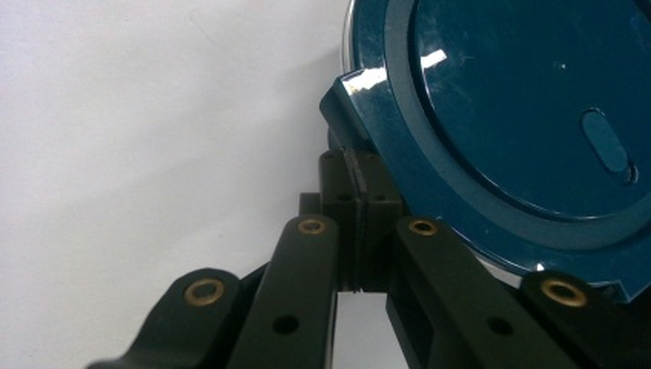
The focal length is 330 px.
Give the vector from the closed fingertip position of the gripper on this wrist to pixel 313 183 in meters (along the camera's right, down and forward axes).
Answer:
(-0.010, 0.004, 0.052)

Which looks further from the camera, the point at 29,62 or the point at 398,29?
the point at 29,62

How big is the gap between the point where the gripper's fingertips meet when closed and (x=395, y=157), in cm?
1.8

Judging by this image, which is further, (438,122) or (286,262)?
(438,122)

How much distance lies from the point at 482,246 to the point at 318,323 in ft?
0.245

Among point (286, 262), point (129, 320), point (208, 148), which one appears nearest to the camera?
point (286, 262)

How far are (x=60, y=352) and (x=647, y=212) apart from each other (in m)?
0.227

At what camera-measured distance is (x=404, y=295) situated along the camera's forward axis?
76mm

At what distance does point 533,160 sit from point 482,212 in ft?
0.093

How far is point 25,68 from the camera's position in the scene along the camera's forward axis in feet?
0.465

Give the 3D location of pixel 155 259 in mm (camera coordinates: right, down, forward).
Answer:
(-70, 31, 137)

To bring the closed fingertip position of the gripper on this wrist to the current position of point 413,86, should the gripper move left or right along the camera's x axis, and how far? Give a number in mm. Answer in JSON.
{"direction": "right", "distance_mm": 25}

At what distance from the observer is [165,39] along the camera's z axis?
0.518 ft

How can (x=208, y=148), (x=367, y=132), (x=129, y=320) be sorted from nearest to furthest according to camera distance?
(x=367, y=132)
(x=129, y=320)
(x=208, y=148)

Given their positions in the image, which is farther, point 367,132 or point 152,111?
point 152,111

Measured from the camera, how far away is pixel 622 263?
0.382 feet

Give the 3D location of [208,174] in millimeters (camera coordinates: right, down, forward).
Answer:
(-53, -5, 149)

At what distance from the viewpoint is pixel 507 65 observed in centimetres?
12.0

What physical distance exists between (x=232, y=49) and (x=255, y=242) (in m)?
0.095

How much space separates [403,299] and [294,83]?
4.87 inches

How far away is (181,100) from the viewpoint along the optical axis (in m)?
0.154

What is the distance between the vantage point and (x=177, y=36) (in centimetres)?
16.0

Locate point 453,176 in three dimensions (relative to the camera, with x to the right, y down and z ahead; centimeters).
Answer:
(4.2, -0.3, 11.0)

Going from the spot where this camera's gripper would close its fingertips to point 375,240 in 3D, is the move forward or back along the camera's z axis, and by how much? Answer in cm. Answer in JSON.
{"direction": "back", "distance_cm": 2.4}

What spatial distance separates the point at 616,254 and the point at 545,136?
4.8 cm

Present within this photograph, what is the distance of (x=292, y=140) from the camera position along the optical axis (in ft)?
0.529

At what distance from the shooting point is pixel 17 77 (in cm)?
14.0
